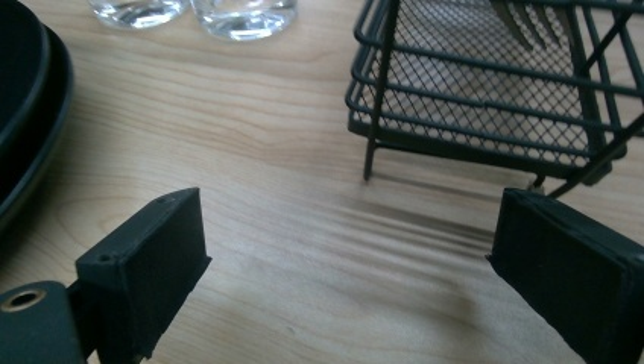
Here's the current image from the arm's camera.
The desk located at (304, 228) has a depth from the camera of 4.8 inches.
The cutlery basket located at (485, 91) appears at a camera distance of 6.5 inches.
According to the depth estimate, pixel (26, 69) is 5.1 inches from the camera.
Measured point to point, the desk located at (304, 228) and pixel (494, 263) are 2.5 inches apart.
